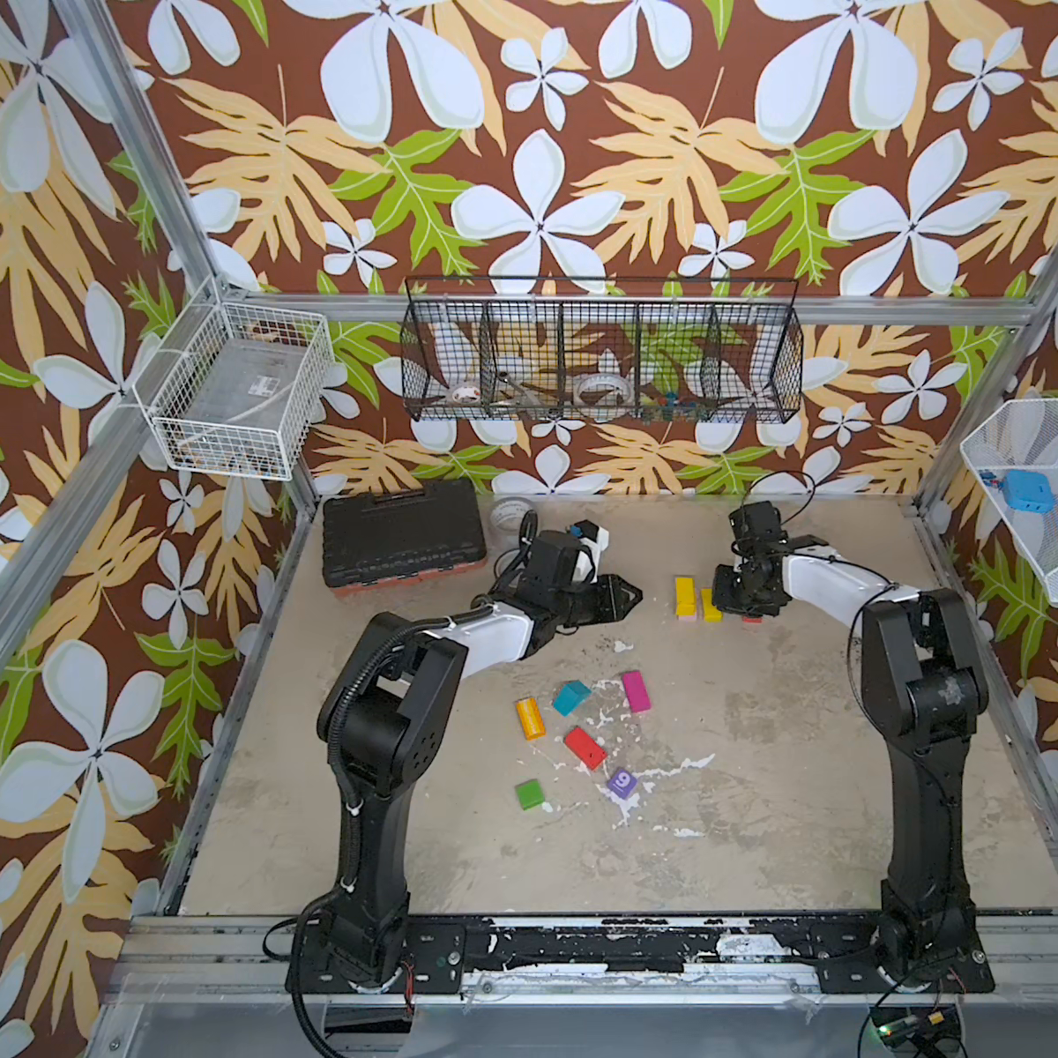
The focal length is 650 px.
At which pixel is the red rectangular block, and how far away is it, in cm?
(578, 739), 93.1 cm
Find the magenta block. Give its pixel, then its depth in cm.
(632, 681), 97.7 cm
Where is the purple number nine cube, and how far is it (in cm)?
(622, 782), 87.6 cm
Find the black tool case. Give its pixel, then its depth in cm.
(369, 537), 113.1 cm
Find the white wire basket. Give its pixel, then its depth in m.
(238, 386), 0.875 m
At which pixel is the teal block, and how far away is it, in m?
(569, 695), 0.948 m
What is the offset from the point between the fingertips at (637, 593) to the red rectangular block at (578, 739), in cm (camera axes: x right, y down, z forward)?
-8.9, 20.8, -4.5
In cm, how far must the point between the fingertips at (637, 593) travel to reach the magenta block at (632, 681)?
13.2
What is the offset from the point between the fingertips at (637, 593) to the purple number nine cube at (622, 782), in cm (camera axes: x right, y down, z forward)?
-2.9, 25.1, -10.0
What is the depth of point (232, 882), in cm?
81.6
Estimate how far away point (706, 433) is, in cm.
115.6
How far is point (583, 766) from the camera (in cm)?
90.6
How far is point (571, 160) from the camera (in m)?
0.808
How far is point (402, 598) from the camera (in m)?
1.084
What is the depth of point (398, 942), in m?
0.676
